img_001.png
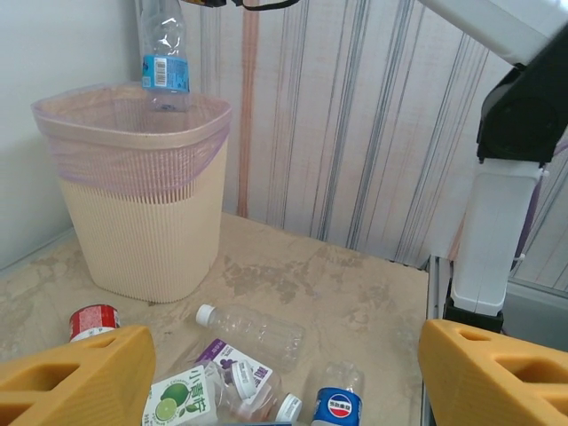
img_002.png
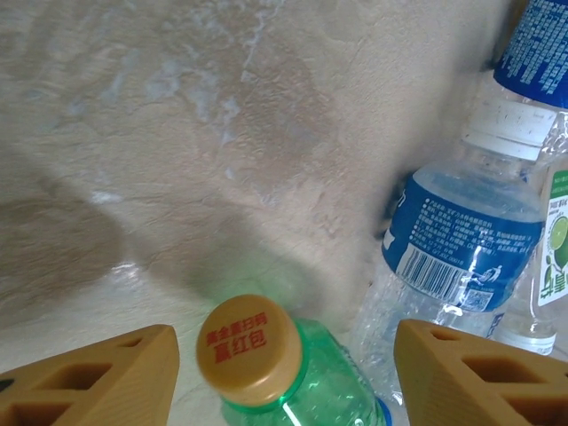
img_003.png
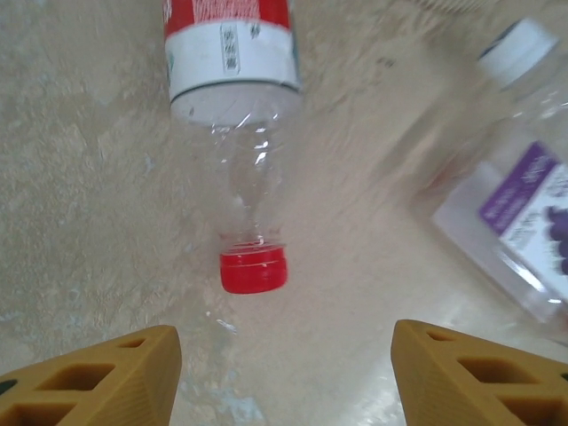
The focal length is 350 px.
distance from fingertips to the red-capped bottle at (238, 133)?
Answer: 9.1 cm
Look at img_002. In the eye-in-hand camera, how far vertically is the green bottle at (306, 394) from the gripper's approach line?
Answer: down: 4.1 cm
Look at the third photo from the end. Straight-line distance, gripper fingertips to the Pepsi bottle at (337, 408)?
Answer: 36.1 cm
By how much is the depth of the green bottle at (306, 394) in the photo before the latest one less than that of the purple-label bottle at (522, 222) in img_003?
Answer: 4.3 cm
